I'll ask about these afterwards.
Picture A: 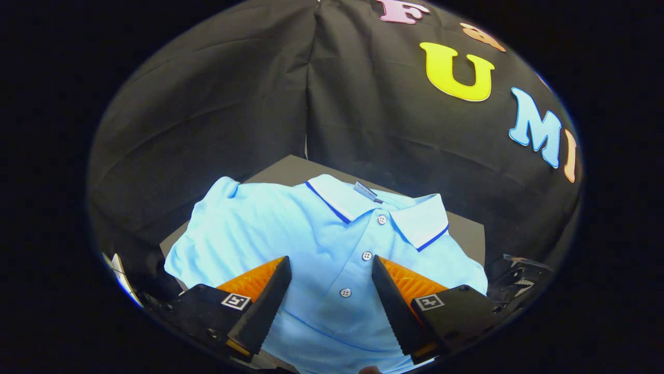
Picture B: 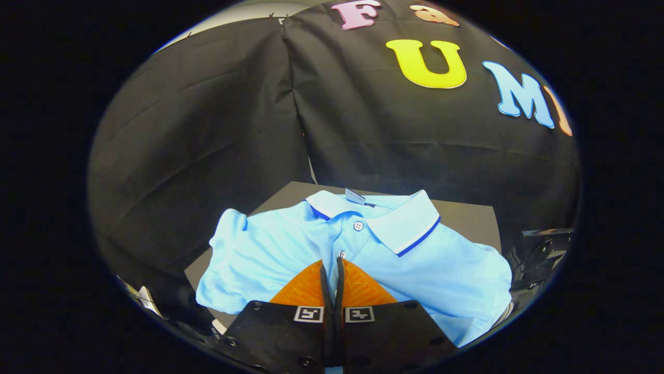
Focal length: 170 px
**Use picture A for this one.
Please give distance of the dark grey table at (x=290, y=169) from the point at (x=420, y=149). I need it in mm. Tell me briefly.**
That's roughly 571 mm.

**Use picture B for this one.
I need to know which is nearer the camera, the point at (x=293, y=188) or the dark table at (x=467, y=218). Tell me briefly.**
The dark table at (x=467, y=218) is closer.

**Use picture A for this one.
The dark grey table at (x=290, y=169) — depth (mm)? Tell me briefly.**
337 mm.

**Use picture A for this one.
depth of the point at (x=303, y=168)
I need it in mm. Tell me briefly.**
Close to 337 mm.

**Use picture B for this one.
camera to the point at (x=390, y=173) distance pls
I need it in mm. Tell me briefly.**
Maybe 767 mm.

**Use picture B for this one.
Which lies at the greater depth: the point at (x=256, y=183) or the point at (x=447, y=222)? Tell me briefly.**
The point at (x=256, y=183) sits farther back.

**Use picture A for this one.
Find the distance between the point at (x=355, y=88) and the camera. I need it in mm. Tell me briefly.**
Somewhere near 569 mm.

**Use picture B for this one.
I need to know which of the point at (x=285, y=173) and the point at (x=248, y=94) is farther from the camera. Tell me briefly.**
That would be the point at (x=285, y=173).

